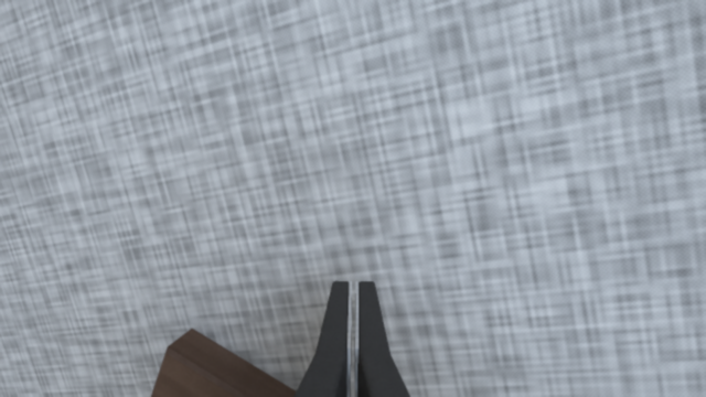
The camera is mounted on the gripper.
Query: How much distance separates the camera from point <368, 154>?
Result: 13.9 cm
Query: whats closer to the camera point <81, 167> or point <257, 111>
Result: point <257, 111>
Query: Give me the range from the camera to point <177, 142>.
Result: 15.8 cm
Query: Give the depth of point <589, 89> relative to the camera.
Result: 11.9 cm
